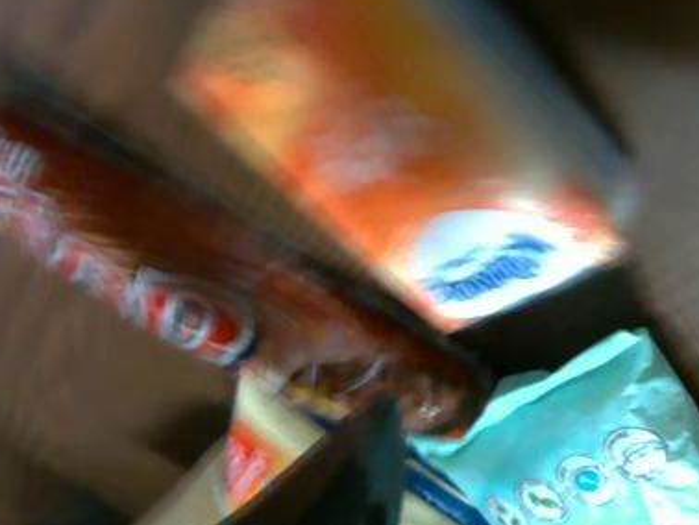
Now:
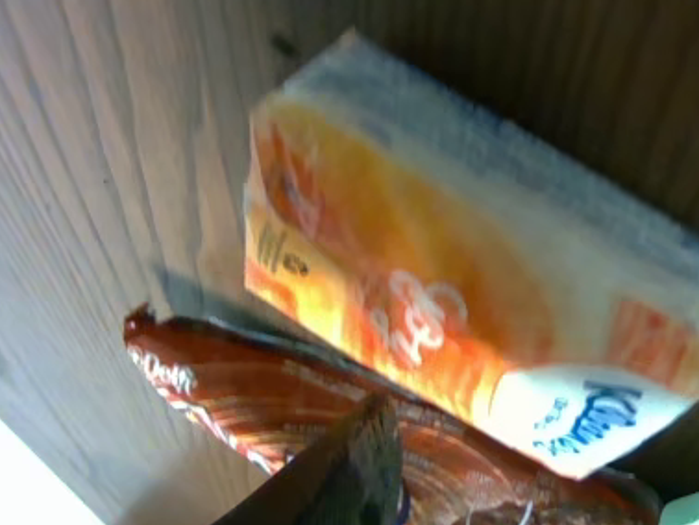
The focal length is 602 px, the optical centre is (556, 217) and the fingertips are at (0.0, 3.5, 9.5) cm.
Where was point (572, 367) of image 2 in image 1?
[506, 217]
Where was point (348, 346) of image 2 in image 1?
[272, 164]
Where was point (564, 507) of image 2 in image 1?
[412, 367]
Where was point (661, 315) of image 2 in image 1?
[589, 191]
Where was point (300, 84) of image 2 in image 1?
out of view
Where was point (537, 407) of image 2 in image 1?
[453, 250]
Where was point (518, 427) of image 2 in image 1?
[423, 269]
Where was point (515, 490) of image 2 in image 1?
[371, 344]
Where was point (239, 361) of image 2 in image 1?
[92, 160]
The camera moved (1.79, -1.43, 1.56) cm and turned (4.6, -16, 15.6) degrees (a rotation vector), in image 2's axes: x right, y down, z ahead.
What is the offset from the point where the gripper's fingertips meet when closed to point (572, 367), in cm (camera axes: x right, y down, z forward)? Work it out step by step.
In image 1: (506, 217)
Lens distortion: small
With the camera's turn undone = (506, 217) rotated by (-4.6, 16, -15.6) degrees = (682, 256)
Parallax in y = 256 - 367 = -111 px
Pixels from centre = 256 - 217 = 39 px
Depth = (focal length * move down - pixels from centre * move ahead) / parallax = (602 * (-1.43) - 39 * 1.56) / (-111) = (-860.86 - 60.84) / (-111) = -921.7 / (-111) = 8.3 cm
Right of the camera = (x - centre x) * depth / focal length = (572 - 556) * 8.3 / 602 = 0.2 cm
Down from the camera = (y - centre y) * depth / focal length = (367 - 217) * 8.3 / 602 = 2.1 cm
Offset = (right, down, depth) - fingertips = (0.2, 2.1, 8.3) - (0.0, 3.5, 9.5) = (0.2, -1.4, -1.2) cm
Between the fingers? maybe
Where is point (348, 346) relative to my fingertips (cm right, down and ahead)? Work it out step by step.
In image 1: (272, 164)
Lens distortion: small
With the camera's turn undone = (272, 164) rotated by (-4.6, 16, -15.6) degrees = (459, 265)
Parallax in x = 459 - 348 = 111 px
Pixels from centre = 459 - 556 = -97 px
Depth = (focal length * move right - pixels from centre * move ahead) / parallax = (602 * 1.79 - (-97) * 1.56) / 111 = (1077.58 - (-151.32)) / 111 = 1228.9 / 111 = 11.1 cm
Right of the camera = (x - centre x) * depth / focal length = (348 - 556) * 11.1 / 602 = -3.8 cm
Down from the camera = (y - centre y) * depth / focal length = (346 - 217) * 11.1 / 602 = 2.4 cm
Offset = (right, down, depth) - fingertips = (-3.8, 2.4, 11.1) - (0.0, 3.5, 9.5) = (-3.8, -1.1, 1.6) cm
Between the fingers? no
